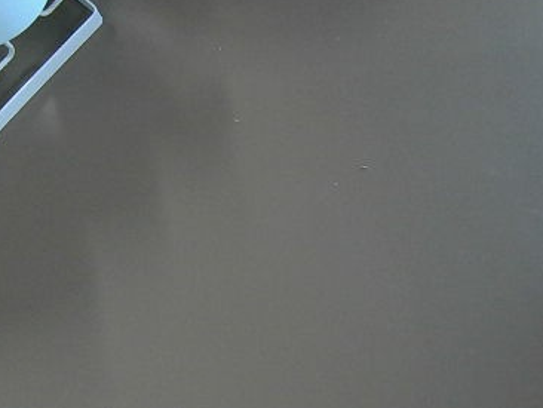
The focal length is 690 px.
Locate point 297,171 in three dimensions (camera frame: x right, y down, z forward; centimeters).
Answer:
(1.7, -2.1, 44.8)

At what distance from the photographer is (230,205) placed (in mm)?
445

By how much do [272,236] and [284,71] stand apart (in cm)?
11.2

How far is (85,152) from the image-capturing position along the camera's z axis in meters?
0.458

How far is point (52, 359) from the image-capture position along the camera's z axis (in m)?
0.427

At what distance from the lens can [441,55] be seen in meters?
0.462

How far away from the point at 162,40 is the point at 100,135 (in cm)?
7.7

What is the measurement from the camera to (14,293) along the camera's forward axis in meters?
0.438

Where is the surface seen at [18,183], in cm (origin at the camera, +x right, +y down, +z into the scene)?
(-16.1, -1.3, 45.5)

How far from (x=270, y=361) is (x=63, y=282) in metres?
0.139

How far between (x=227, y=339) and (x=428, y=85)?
0.211m

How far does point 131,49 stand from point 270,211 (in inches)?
5.71

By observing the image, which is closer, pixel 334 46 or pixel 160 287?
pixel 160 287

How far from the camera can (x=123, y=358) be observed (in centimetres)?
42.5

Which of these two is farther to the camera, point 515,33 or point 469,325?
point 515,33

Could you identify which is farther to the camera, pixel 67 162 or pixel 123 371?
pixel 67 162

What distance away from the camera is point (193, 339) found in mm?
425

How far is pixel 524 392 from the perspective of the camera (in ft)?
1.335

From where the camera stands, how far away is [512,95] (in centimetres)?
45.3

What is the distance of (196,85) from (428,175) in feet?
0.536

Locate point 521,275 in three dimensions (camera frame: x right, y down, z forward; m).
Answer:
(0.157, 0.045, 0.424)
